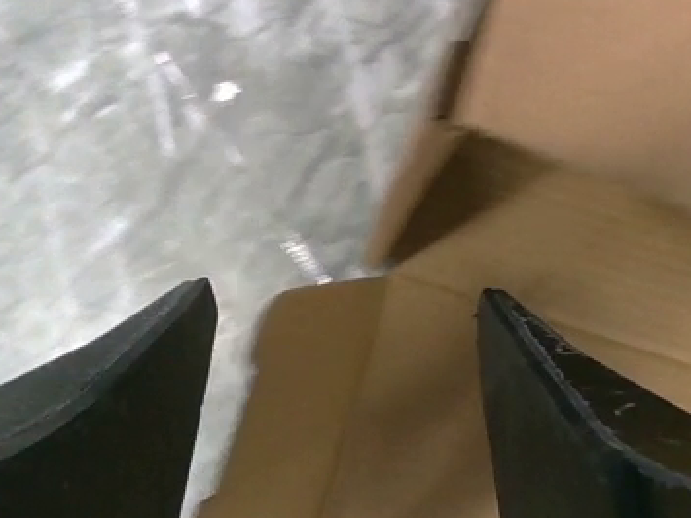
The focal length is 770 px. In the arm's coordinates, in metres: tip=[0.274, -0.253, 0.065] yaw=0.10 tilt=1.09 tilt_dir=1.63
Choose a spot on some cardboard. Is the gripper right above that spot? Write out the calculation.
Cardboard: pixel (684, 96)
Where the gripper would land: (339, 319)
Error right in the image ≈ 0.051 m
Error up in the image ≈ 0.028 m
Image right, in the arm's axes = (cos(yaw), sin(yaw)) = (cos(0.10), sin(0.10)) = (0.995, 0.100)
Image up, in the arm's axes = (-sin(yaw), cos(yaw)) = (-0.100, 0.995)
Move = error right × image right + error up × image up = 0.051 × (0.995, 0.100) + 0.028 × (-0.100, 0.995) = (0.048, 0.033) m
Target = tip + move = (0.274, -0.253) + (0.048, 0.033) = (0.322, -0.220) m
Distance to move = √(0.048² + 0.033²) = 0.058 m
Lined up (within 0.02 m)? 0.058 ≥ 0.02, so no
